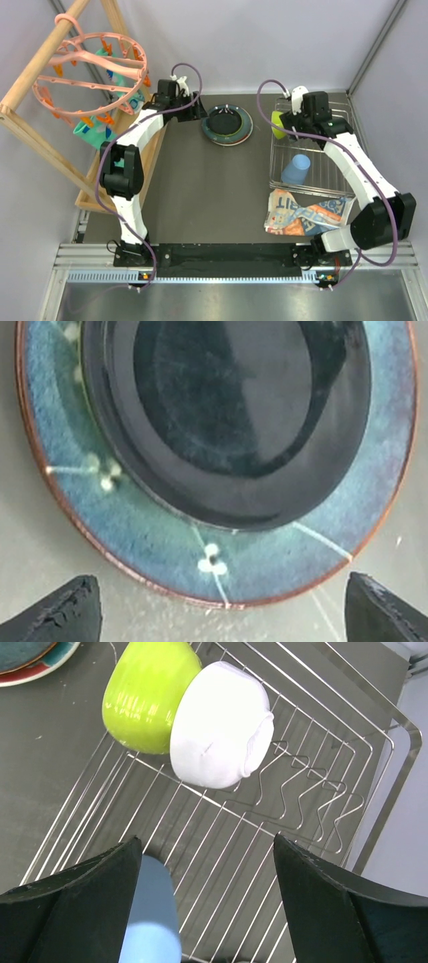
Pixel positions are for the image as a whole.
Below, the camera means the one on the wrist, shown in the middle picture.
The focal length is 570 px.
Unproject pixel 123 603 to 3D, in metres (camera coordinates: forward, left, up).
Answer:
(0.277, 0.044, -0.060)

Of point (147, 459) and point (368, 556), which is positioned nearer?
point (147, 459)

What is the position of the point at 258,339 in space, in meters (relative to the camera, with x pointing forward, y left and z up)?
(0.279, -0.021, 0.068)

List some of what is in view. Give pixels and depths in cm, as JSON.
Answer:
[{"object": "teal speckled plate", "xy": [226, 370], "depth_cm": 27.1}]

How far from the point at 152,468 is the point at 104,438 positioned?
0.025m

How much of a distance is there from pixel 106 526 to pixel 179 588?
0.141 ft

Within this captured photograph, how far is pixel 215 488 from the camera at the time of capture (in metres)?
0.258

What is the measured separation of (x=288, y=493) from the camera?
272mm

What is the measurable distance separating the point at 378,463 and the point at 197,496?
4.52 inches

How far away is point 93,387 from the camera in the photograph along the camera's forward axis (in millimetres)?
223

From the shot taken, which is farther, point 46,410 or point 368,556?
point 368,556

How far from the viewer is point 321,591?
335 mm

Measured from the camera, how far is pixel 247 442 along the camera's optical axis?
0.272 metres

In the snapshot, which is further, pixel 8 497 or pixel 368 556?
pixel 368 556

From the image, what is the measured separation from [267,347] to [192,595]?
0.124 m

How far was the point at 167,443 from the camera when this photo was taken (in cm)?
25.1

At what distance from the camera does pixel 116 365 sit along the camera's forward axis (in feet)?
0.769

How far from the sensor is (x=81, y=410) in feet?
0.792
